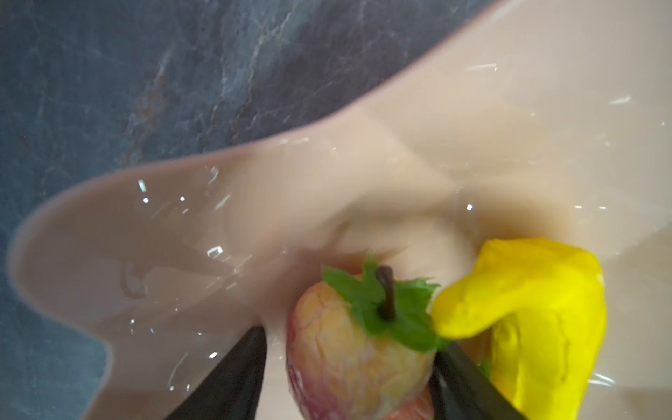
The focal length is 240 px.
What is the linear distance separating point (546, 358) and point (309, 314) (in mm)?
79

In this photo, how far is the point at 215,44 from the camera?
0.293ft

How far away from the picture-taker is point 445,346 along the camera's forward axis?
7.8cm

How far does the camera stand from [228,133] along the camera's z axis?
98 mm

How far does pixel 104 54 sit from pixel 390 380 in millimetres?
146

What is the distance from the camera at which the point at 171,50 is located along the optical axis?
0.090 meters

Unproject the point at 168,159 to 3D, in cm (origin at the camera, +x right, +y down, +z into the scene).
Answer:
(-7.3, -1.9, 10.1)

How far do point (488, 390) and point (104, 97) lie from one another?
0.536 feet

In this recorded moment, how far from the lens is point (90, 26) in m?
0.087

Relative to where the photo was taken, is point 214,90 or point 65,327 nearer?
point 214,90

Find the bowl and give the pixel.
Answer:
(473, 145)

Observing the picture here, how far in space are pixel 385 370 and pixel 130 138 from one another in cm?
12.7

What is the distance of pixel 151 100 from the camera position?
95mm

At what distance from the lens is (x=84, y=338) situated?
5.05 inches

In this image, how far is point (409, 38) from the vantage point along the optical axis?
0.087 metres

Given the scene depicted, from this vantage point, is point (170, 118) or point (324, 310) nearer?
point (324, 310)

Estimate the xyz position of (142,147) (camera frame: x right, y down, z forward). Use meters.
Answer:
(-0.083, -0.024, 0.100)
